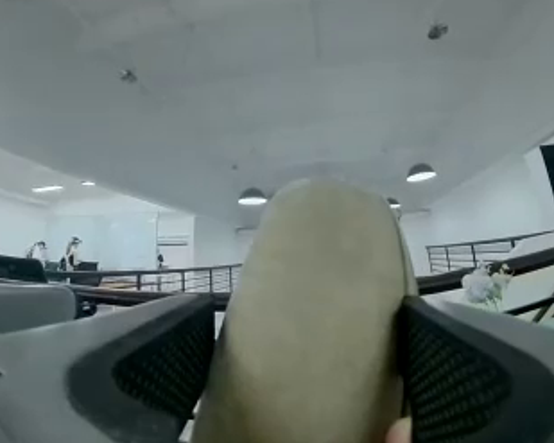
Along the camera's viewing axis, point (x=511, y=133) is 2.8 m out.
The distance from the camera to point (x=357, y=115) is 4.2 m.
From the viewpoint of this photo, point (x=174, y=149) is 4.6 m away.
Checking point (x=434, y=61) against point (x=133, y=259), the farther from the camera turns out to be point (x=133, y=259).
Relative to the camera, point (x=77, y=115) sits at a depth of 2.9 m.
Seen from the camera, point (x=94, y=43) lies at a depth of 2.5 m.
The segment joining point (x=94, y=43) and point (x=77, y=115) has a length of 0.9 m.
